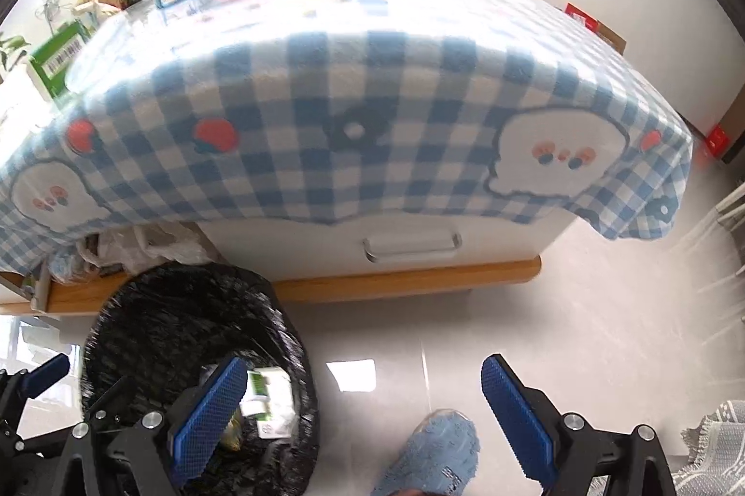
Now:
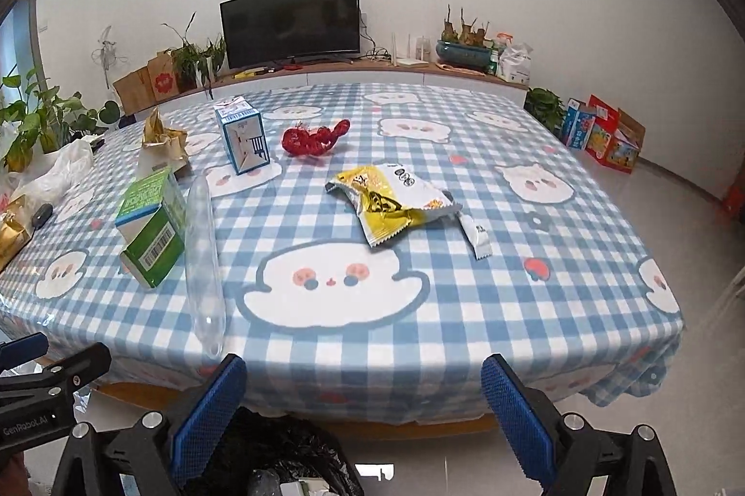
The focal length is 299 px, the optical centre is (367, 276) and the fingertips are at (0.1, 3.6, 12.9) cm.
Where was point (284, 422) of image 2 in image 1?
[210, 271]
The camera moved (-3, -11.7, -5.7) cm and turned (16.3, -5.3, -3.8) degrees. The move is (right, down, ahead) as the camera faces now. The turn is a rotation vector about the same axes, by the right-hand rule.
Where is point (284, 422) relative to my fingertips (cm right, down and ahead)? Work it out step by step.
In image 1: (210, 271)
Lens distortion: too large to triangulate
Depth by eye ≈ 32.6 cm
Right of the camera ≈ -10.2 cm
Down from the camera ≈ 18.0 cm
From the fingertips = (right, down, depth) - fingertips = (-10.2, 18.0, 32.6) - (0.1, 3.6, 12.9) = (-10.3, 14.4, 19.7) cm
Between the fingers? no
